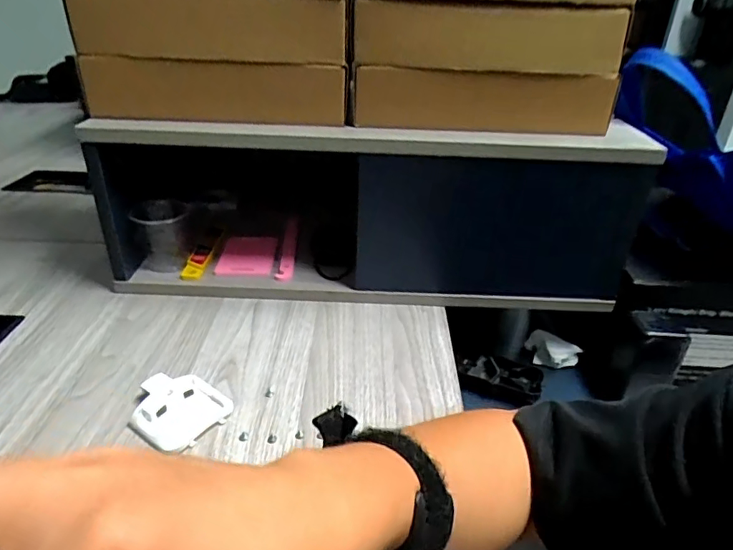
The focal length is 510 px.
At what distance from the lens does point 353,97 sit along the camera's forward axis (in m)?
0.551

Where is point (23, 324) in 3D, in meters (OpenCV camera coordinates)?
(-0.373, 0.054, 0.558)

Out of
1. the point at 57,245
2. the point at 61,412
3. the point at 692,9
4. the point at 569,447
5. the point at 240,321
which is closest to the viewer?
the point at 569,447

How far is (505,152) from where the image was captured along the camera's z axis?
51.6 cm

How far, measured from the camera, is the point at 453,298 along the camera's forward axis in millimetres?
609

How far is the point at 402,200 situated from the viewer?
22.09 inches

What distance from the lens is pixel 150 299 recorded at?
60.7 cm

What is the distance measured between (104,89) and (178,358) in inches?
11.45

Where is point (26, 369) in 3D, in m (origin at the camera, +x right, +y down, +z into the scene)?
(-0.329, 0.091, 0.497)

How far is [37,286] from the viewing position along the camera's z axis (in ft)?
2.017

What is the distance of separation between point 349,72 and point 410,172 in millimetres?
121

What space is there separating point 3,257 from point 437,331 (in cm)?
57.3

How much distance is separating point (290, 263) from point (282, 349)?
0.444 ft

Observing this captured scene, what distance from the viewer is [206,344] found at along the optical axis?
54.6cm

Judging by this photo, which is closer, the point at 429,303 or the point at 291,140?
the point at 291,140

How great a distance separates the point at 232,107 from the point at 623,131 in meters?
0.417

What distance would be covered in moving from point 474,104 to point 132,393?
465 mm

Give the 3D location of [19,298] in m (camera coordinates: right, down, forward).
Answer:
(-0.403, 0.028, 0.596)

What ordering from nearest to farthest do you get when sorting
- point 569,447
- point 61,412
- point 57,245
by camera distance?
1. point 569,447
2. point 61,412
3. point 57,245

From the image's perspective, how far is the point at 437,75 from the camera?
1.728 ft

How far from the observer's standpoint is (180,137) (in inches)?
20.26

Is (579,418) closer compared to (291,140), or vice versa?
(579,418)

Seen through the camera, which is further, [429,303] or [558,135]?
[429,303]
